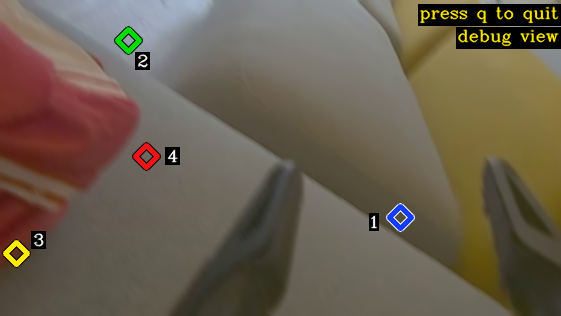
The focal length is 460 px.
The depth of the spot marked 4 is 38 centimeters.
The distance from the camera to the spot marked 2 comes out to 112 centimeters.
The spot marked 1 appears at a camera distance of 79 centimeters.
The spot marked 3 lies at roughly 25 centimeters from the camera.
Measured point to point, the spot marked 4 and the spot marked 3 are 14 centimeters apart.
